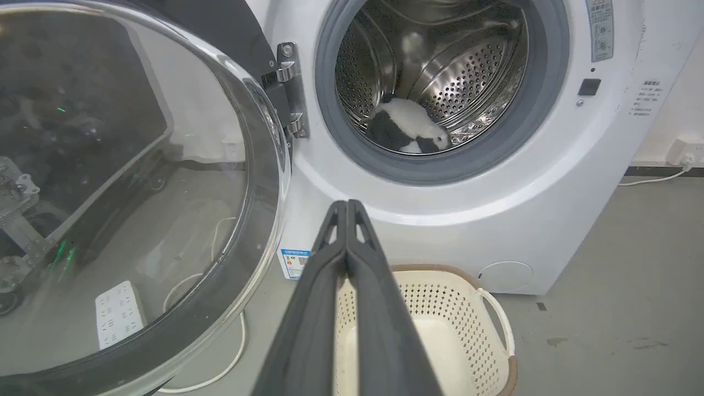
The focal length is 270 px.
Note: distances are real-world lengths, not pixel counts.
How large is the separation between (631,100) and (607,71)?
0.164 ft

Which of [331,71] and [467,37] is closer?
[331,71]

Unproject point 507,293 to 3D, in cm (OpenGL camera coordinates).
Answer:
(37.4, -24.3, -63.0)

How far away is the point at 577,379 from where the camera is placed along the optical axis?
0.476m

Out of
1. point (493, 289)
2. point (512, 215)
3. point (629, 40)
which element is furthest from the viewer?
point (493, 289)

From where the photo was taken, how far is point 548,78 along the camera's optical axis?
34.3cm

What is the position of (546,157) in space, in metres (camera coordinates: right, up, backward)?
(0.306, 0.054, -0.409)

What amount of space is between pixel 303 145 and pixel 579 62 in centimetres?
40.3

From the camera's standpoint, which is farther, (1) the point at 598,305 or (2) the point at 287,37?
(1) the point at 598,305

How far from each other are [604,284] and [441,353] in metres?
0.459

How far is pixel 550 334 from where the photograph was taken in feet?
1.801

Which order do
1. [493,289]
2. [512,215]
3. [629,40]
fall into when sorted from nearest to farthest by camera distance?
[629,40], [512,215], [493,289]

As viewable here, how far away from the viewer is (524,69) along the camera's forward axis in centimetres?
37.2

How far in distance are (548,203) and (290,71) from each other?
45.9 centimetres

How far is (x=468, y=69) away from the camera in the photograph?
2.127 ft

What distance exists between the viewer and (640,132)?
0.349 m

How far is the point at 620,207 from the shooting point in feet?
2.706

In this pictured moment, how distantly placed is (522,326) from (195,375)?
2.277ft

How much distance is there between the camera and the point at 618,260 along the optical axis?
2.206 feet

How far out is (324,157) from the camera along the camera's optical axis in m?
0.463

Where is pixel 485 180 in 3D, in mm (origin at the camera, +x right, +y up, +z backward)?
(227, 20, -449)

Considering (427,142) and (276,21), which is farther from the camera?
(427,142)

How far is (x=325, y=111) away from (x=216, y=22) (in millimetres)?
191
